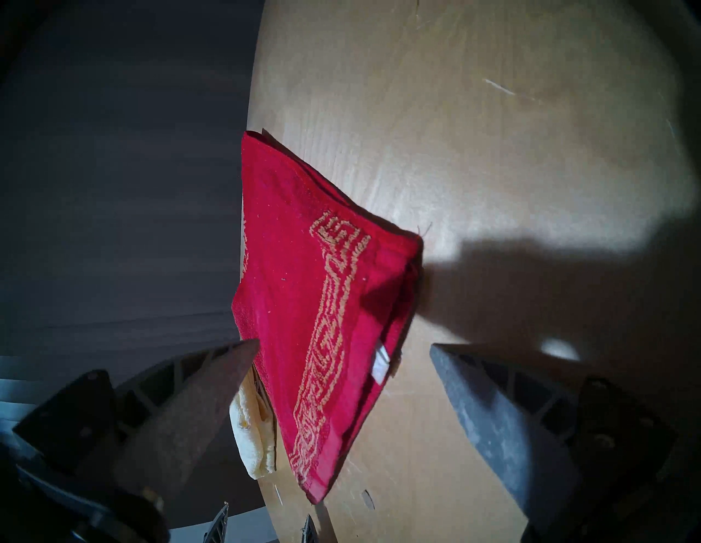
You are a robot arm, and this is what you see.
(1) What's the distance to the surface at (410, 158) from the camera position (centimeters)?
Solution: It's about 12.3 cm away.
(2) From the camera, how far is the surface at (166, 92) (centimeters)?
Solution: Somewhere near 70.2 cm.
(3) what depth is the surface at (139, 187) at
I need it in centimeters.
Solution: Approximately 81.6 cm.
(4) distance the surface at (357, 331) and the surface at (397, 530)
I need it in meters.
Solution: Estimated: 0.143 m.
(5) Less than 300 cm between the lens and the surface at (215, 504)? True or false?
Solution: true
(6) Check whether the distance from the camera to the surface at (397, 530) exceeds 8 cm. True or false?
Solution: true
